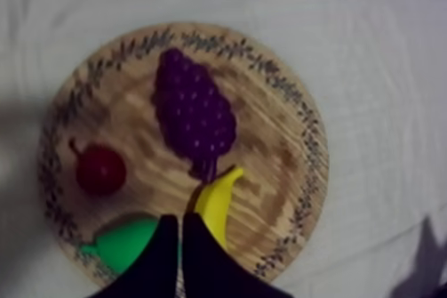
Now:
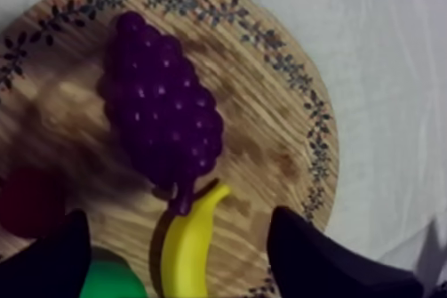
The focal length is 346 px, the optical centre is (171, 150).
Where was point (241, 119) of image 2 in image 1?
[251, 123]
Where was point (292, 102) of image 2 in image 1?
[288, 111]
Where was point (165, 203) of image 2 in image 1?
[197, 181]
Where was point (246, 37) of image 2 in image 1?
[252, 66]
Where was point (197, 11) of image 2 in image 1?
[217, 48]
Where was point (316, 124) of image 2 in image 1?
[308, 127]
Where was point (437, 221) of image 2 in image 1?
[431, 220]
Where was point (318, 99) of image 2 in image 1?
[308, 108]
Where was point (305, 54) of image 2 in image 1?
[295, 76]
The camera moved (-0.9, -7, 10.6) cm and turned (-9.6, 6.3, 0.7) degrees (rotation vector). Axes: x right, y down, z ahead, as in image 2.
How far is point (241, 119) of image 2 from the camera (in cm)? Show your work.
Match in image 1: (251, 123)
Lens distortion: small
With the camera's turn undone = (251, 123) rotated by (9.6, -6.3, -0.7) degrees = (213, 64)
Disparity in y = 64 − 119 = -55 px
Pixels from centre = 64 − 150 = -86 px
Depth = (focal length × move down − pixels from centre × move ahead) / disparity = (346 × (-7) − (-86) × 10.6) / (-55) = (-2422 − (-911.6)) / (-55) = -1510.4 / (-55) = 27.5 cm
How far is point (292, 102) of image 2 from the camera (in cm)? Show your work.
Match in image 1: (288, 111)
Lens distortion: too large to triangulate
Depth by eye ≈ 26.9 cm
